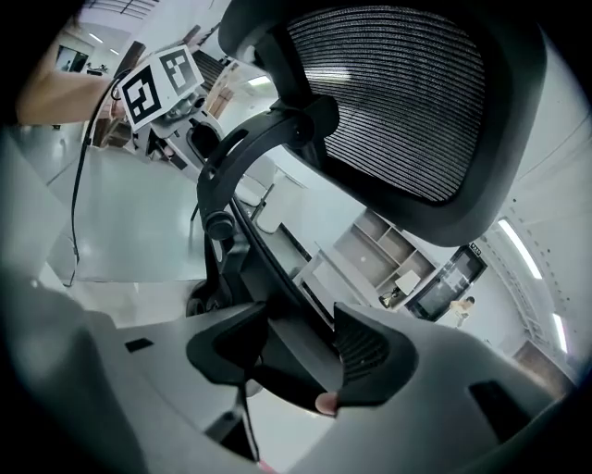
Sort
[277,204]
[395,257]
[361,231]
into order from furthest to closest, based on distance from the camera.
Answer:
[277,204] > [361,231] > [395,257]

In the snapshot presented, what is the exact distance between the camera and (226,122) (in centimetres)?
373.1

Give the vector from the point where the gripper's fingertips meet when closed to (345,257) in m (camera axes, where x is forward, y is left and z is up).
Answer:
(1.348, -0.524, -0.183)

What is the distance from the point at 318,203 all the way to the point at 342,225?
1.414 feet

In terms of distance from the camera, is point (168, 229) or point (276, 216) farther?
point (276, 216)

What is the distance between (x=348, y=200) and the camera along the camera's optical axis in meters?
1.513

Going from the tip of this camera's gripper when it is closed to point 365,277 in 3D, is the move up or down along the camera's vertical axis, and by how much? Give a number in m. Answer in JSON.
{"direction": "down", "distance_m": 0.377}

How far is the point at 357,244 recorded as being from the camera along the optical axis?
142.3 cm

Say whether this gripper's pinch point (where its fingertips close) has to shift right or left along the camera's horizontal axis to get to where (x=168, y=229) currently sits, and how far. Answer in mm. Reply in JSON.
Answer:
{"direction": "left", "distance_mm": 1023}

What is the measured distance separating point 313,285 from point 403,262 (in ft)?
3.072

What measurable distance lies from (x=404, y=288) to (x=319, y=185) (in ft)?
4.830

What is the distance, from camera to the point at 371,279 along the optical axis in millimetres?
1303

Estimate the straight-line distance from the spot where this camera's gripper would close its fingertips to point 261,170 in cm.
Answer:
139.7

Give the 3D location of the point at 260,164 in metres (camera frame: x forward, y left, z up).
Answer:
(1.257, 0.363, 0.700)

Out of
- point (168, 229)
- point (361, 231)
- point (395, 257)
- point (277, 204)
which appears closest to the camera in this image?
point (168, 229)

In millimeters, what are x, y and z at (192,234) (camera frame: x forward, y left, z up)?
(989, 855, 10)

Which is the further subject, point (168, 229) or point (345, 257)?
point (345, 257)

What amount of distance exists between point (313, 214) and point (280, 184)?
54.4 centimetres

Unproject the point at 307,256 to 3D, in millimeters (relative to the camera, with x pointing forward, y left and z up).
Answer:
(1820, -131, -276)

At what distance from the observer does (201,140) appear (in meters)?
0.166

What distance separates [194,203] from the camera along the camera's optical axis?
1295 millimetres

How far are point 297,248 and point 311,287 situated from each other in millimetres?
617

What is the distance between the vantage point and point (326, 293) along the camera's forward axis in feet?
4.754

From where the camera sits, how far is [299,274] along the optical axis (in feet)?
4.817

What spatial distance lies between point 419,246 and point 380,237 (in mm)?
372

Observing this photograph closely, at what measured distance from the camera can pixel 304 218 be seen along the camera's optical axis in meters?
1.828

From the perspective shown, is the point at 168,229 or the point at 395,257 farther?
the point at 395,257
